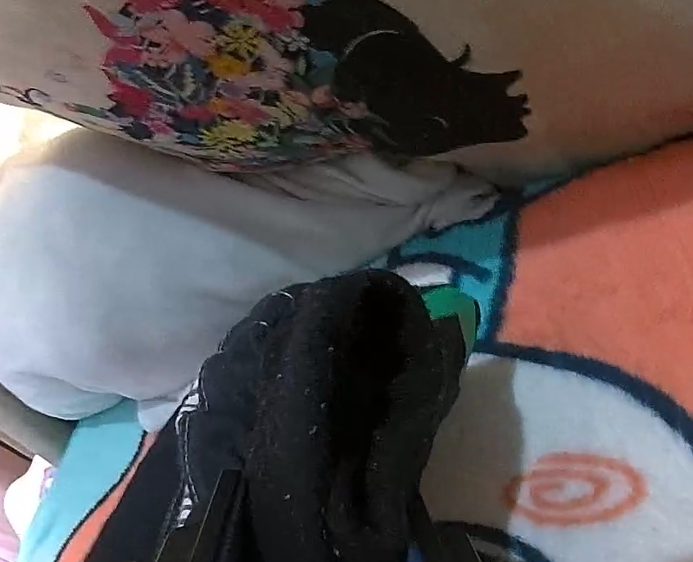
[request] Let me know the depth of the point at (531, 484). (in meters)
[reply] Around 0.137 meters.
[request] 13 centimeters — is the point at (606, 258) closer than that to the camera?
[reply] Nope.
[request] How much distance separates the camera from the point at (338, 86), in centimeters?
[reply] Around 16.0 centimeters.
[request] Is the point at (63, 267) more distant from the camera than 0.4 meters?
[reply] Nope.
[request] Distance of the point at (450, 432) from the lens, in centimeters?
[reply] Around 17.0 centimeters.
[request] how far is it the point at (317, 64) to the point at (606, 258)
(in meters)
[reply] Around 0.120 meters.
